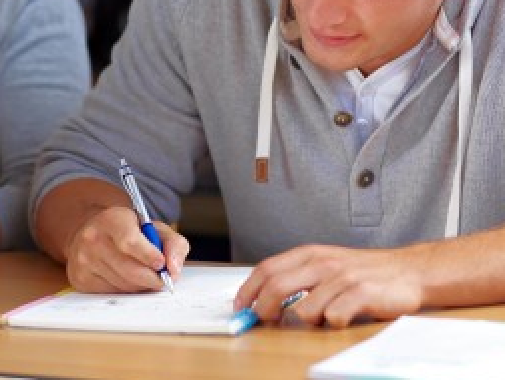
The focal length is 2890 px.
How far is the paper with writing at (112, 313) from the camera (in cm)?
234.7
